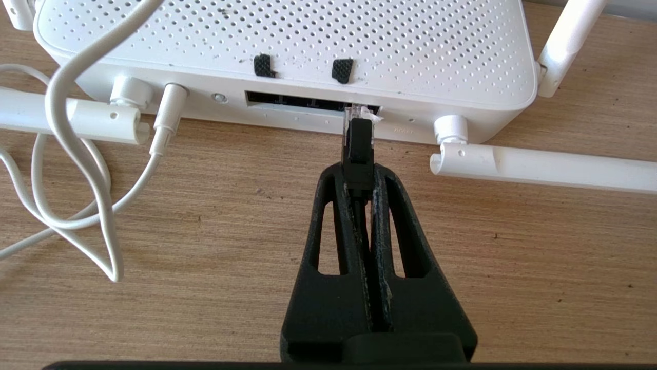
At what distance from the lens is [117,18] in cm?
12.8

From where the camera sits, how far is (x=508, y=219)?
15.2 cm

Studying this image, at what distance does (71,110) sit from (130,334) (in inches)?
3.32

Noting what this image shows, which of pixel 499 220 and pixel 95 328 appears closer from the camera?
pixel 95 328

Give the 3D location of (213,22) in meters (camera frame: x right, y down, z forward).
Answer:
(-0.045, -0.065, 0.130)

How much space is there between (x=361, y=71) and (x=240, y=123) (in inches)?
2.41

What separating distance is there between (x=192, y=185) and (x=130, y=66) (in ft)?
0.164

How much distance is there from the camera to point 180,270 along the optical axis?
0.130 metres

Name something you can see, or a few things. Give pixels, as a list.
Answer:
- black ethernet cable [357,148]

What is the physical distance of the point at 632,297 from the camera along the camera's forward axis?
14.4 cm

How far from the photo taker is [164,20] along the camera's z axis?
0.420 ft

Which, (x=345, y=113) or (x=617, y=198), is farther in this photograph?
(x=617, y=198)

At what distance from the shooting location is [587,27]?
0.127m

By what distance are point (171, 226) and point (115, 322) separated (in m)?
0.039

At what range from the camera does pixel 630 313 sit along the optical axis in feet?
0.465

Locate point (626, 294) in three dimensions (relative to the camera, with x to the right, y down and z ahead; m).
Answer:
(0.129, 0.046, 0.144)

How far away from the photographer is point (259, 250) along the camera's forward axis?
136 millimetres
